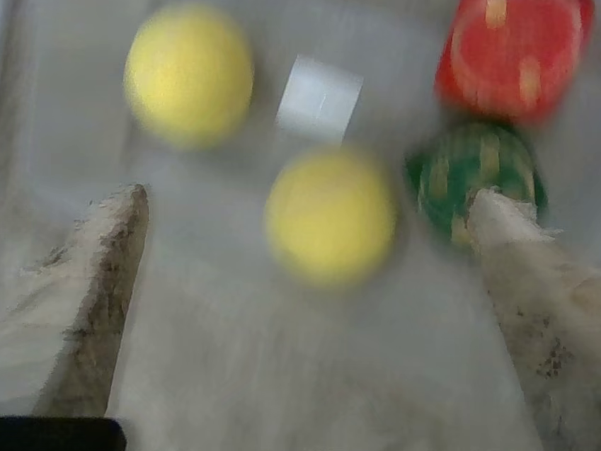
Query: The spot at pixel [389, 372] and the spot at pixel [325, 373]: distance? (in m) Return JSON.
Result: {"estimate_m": 0.044}
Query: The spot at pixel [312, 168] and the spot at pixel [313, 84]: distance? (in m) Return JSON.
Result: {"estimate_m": 0.067}
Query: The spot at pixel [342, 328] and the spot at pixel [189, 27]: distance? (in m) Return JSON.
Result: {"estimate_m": 0.202}
